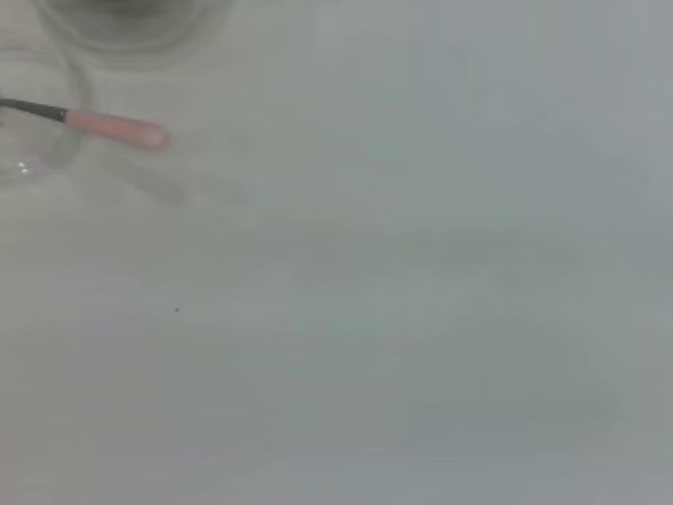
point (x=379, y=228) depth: 546 millimeters.
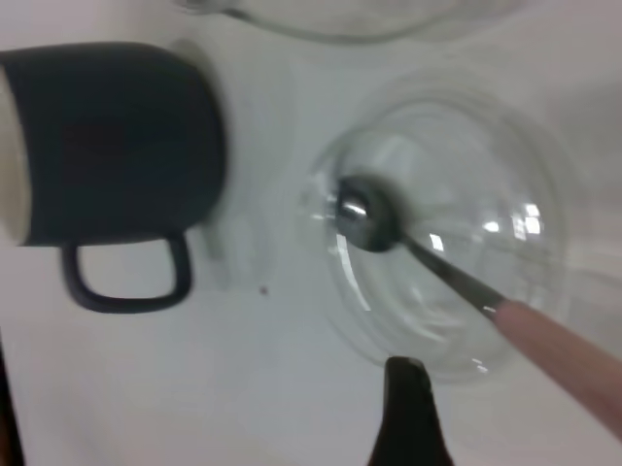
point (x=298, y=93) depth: 236 millimeters.
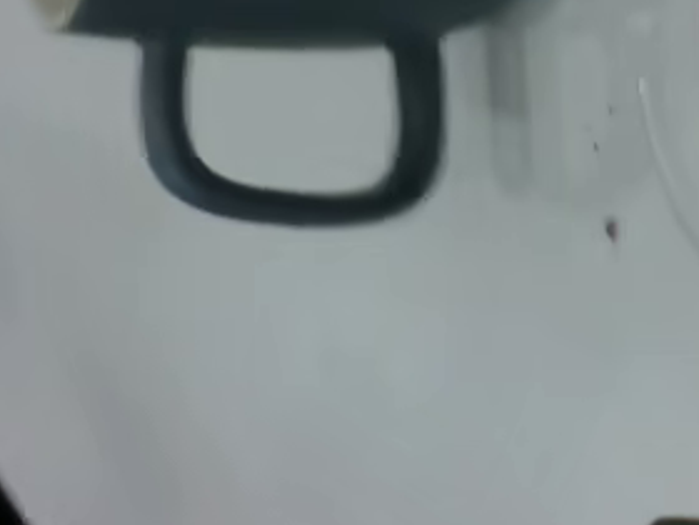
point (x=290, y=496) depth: 453 millimeters.
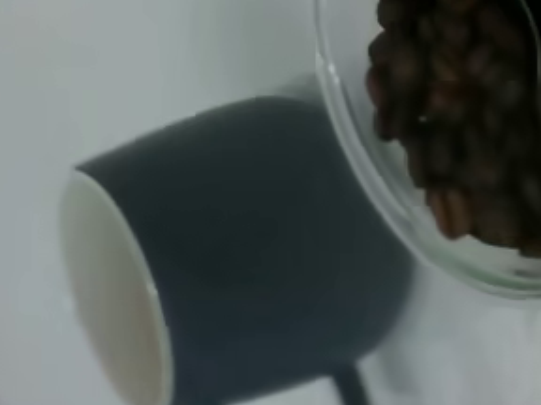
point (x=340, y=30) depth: 224 millimeters.
